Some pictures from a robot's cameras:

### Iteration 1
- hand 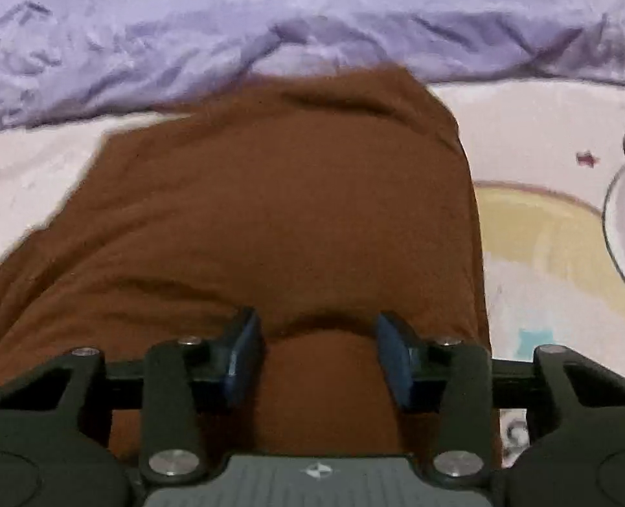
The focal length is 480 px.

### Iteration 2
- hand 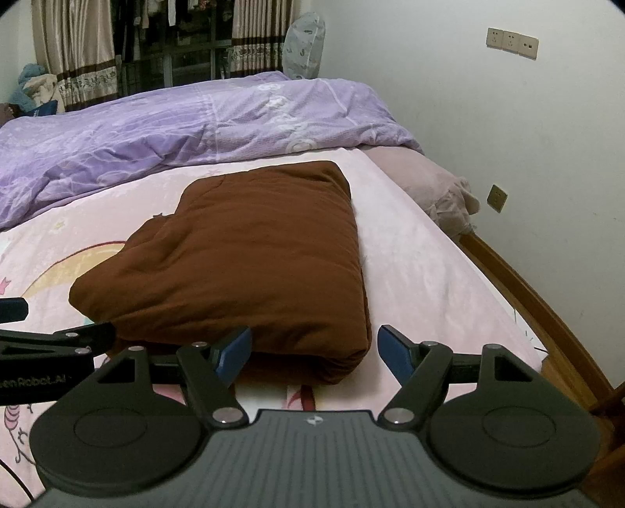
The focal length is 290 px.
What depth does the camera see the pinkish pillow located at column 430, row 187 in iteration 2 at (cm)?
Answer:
58.8 cm
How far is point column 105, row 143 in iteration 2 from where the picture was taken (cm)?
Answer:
54.7 cm
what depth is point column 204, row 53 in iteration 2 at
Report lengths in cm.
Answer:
250.5 cm
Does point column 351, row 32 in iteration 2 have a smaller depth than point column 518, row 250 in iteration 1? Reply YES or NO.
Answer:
NO
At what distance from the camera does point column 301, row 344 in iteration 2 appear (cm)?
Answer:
21.0 cm
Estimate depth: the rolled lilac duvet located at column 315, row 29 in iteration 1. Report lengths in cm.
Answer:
57.1 cm
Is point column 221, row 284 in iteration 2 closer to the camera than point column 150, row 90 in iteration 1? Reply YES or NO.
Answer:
YES
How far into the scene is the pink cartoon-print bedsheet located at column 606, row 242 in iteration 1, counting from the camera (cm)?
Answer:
29.2 cm
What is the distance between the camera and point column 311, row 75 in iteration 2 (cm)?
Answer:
199.3 cm
